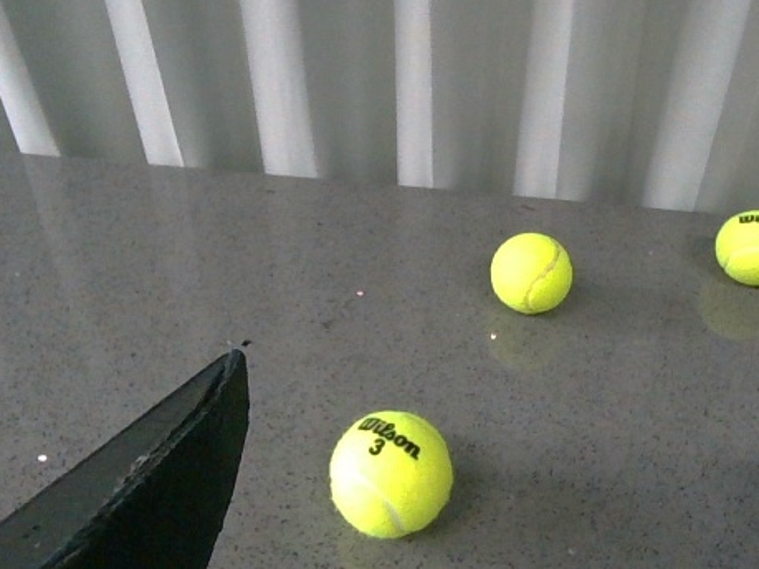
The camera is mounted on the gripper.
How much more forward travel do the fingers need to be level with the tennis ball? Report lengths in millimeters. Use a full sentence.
Counting only the direction the gripper points, the tennis ball is ahead of the jaw tips by 163 millimeters.
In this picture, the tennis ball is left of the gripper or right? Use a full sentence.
Relative to my fingers, the tennis ball is on my left.
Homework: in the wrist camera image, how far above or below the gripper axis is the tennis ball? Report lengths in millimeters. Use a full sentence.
Aligning the fingers with the tennis ball, as seen in the wrist camera, takes a vertical move of 211 millimeters down.
